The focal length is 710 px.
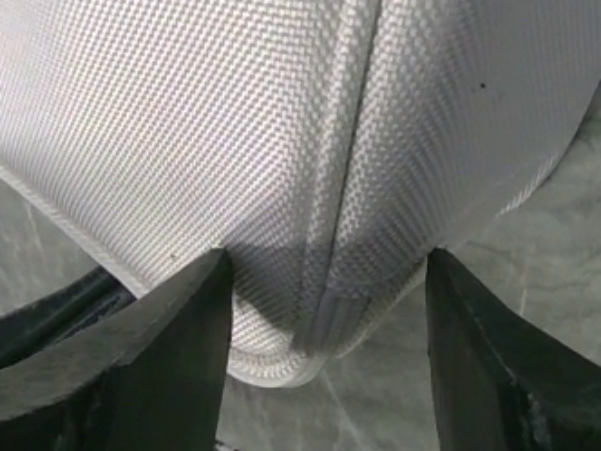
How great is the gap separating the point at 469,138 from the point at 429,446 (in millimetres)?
209

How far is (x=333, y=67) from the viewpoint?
0.319 feet

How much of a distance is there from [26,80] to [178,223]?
4.9 cm

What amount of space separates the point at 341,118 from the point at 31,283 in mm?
524

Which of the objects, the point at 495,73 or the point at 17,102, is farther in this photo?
the point at 17,102

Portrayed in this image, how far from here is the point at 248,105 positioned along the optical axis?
109mm

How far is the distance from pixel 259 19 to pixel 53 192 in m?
0.103

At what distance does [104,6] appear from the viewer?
121 millimetres

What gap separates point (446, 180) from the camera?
0.381ft

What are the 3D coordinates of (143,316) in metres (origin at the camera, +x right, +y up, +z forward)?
(-0.022, -0.013, 0.105)

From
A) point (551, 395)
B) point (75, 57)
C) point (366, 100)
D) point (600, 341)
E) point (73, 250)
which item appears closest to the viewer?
point (551, 395)

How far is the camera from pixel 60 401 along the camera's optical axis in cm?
7.3

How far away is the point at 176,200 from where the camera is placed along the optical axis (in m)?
0.139

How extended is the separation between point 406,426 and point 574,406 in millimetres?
240

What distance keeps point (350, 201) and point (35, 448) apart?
0.202 feet

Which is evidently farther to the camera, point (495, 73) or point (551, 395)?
point (495, 73)

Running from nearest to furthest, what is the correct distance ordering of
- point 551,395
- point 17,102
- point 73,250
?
point 551,395 → point 17,102 → point 73,250

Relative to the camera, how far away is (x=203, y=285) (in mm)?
121

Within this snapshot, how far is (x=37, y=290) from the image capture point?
0.572m

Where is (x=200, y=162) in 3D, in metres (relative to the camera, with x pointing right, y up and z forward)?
(-0.017, 0.011, 0.126)

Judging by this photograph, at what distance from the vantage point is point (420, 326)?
260 millimetres

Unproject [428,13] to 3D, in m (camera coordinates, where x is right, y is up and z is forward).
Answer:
(0.017, 0.027, 0.089)
